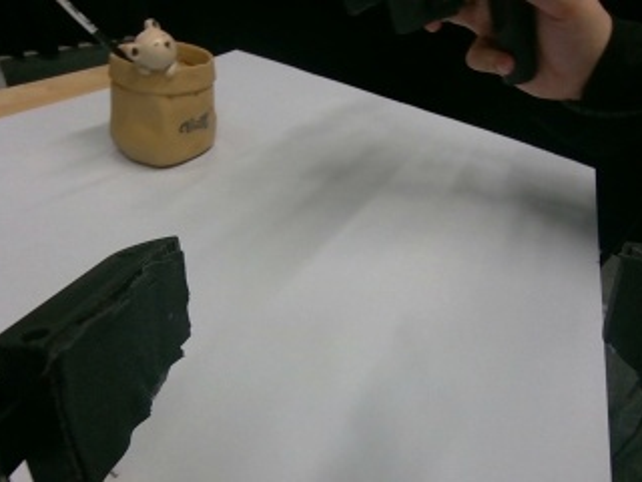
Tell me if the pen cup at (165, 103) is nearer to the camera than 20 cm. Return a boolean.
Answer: false
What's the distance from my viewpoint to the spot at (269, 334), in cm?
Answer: It's 24.6 cm away.
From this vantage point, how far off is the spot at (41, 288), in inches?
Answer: Looks like 9.9 in.
